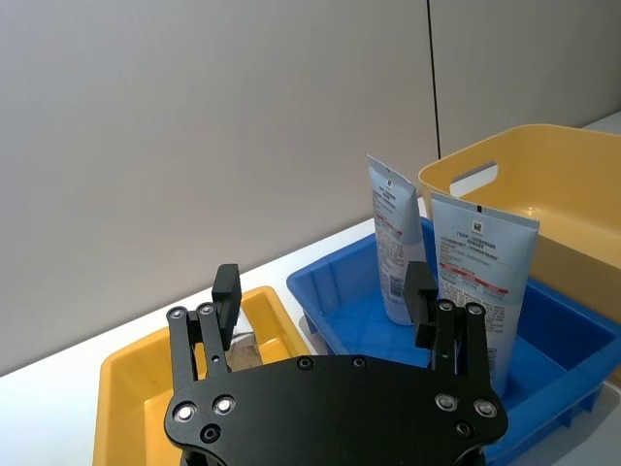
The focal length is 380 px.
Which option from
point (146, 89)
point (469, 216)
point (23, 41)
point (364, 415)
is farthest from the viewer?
point (146, 89)

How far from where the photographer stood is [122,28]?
0.34 m

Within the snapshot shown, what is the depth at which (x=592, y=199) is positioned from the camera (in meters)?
0.43

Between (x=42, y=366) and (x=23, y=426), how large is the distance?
76 mm

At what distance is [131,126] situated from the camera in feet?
1.25

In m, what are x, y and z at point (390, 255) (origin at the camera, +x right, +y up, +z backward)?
(0.075, -0.021, -0.353)

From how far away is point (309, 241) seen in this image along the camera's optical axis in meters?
0.56

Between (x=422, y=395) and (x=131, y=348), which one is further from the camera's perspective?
(x=131, y=348)

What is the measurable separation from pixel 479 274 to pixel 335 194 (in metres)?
0.30

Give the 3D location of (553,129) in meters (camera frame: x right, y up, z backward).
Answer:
(0.279, 0.119, -0.433)

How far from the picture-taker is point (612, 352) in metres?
0.25

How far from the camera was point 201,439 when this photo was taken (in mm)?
101

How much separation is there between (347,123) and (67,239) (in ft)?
1.15

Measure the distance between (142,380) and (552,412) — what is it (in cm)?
35.4

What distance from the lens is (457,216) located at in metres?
0.25

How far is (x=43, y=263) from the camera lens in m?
0.40

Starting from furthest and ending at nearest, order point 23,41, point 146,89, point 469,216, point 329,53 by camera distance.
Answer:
point 329,53 → point 146,89 → point 23,41 → point 469,216

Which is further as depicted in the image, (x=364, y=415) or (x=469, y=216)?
(x=469, y=216)

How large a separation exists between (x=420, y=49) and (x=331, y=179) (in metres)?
0.20

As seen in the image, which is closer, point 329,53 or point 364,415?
point 364,415

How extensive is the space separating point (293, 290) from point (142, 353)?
161 mm

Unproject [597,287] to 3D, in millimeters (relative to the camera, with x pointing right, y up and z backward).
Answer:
(206, -39, -271)

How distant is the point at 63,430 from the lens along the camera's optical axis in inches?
15.27
